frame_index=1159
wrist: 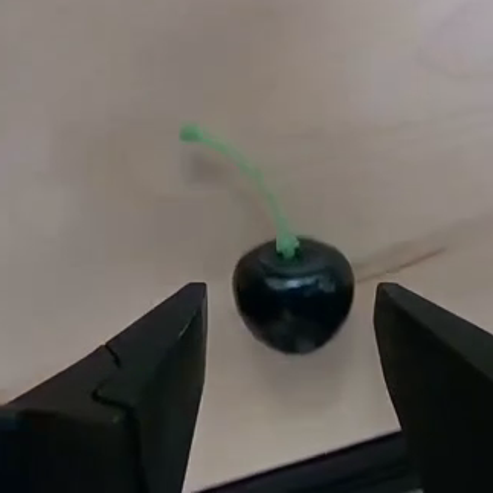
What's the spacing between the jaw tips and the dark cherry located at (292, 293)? approximately 0.007 metres
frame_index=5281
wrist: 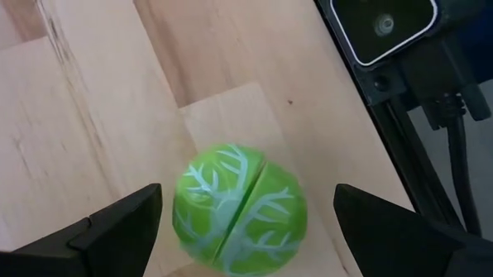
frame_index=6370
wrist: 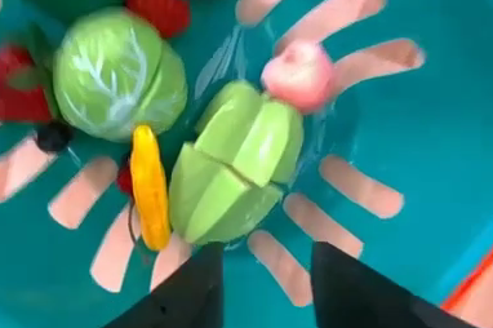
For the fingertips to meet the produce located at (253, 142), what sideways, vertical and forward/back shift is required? left 0.004 metres / up 0.017 metres / forward 0.064 metres
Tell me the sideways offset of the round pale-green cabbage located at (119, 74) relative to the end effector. left 0.051 metres
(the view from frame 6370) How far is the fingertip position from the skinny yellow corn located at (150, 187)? approximately 0.076 metres
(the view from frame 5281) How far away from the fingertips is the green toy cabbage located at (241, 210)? approximately 0.020 metres
